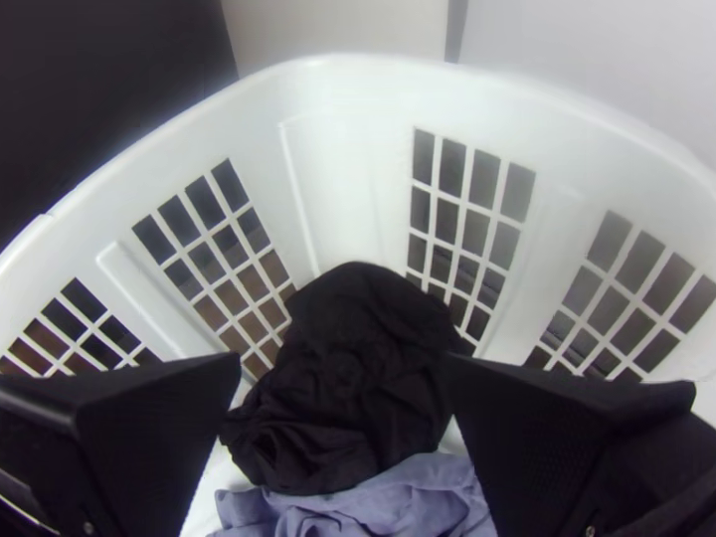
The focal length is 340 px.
- Looking at this photo, is point (587, 48) farther from the camera than point (72, 290)?
- yes
- Give me the direct distance from point (231, 151) to point (512, 30). Tell me briefly.
- approx 31.0 cm
- What's the as-the-crow-flies distance from point (595, 80) to point (215, 385)? Tell me briefly.
- Roughly 38.4 cm in a straight line.
- Taking 50 cm as the threshold, is point (165, 301) beyond it from the camera?
- no
